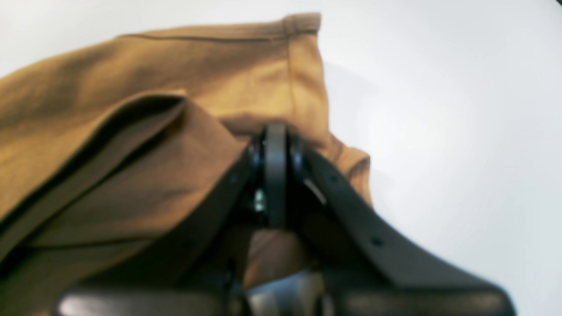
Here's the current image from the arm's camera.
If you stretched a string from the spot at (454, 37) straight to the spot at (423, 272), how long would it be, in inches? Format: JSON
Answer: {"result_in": 10.8}
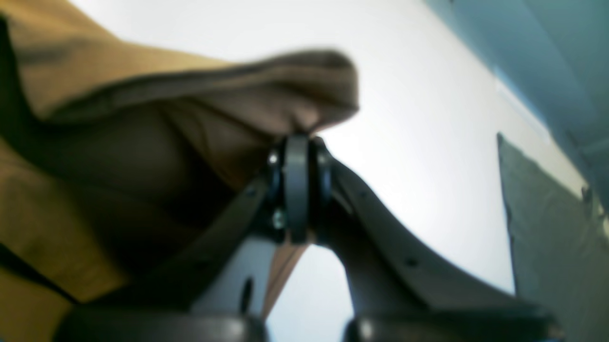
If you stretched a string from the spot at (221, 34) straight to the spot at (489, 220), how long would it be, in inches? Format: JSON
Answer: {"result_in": 18.1}
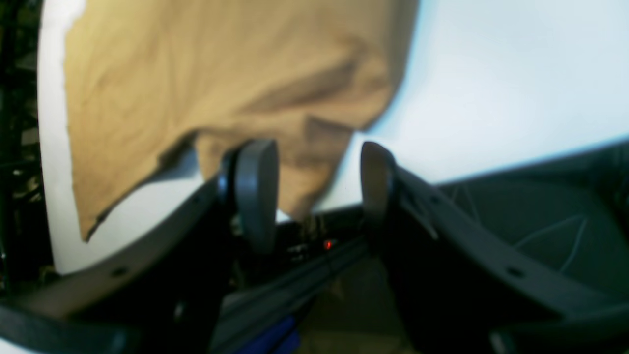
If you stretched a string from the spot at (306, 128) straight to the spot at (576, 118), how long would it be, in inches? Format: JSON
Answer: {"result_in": 5.4}
